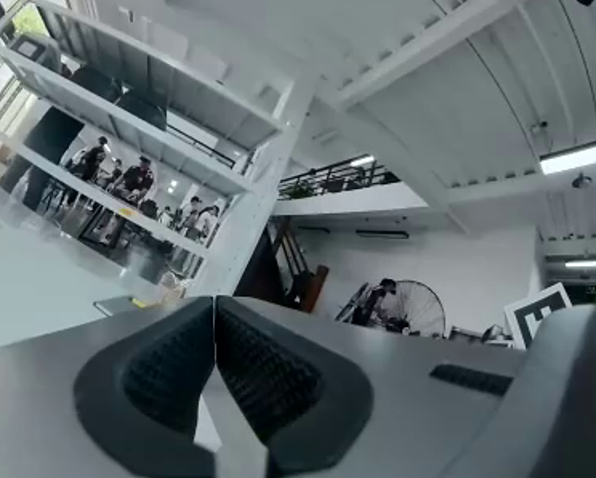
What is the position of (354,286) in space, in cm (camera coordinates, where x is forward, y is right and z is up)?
(587.8, 130.0, -108.0)

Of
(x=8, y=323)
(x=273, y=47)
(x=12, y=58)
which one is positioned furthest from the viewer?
(x=273, y=47)

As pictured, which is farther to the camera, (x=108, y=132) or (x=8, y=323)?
(x=108, y=132)

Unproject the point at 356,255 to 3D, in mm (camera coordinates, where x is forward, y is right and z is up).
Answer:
(6167, 1399, -415)

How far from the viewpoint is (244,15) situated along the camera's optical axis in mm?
1615

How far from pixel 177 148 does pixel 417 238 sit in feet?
16.82

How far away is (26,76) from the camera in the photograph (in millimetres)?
681

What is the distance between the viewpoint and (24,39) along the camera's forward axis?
1.666ft

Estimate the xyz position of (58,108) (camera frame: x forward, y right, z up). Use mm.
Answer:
(1034, -1740, 913)

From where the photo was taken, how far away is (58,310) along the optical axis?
15.62 inches

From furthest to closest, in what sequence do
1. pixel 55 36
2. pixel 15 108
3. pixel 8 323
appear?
pixel 15 108
pixel 55 36
pixel 8 323

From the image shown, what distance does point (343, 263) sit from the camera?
636.6 cm

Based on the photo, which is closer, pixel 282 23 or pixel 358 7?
pixel 358 7

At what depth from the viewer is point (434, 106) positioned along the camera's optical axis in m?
2.20

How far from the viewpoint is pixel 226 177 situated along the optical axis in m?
1.26

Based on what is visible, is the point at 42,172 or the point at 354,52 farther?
the point at 354,52

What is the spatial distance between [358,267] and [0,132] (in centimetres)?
627.1

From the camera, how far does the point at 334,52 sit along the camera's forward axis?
6.233ft

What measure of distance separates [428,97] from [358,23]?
3.291 ft

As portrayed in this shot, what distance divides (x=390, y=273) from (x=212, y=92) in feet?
16.53

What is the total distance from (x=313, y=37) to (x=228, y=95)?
1251 mm

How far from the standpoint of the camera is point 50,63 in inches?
27.77

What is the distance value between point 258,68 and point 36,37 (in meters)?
1.92
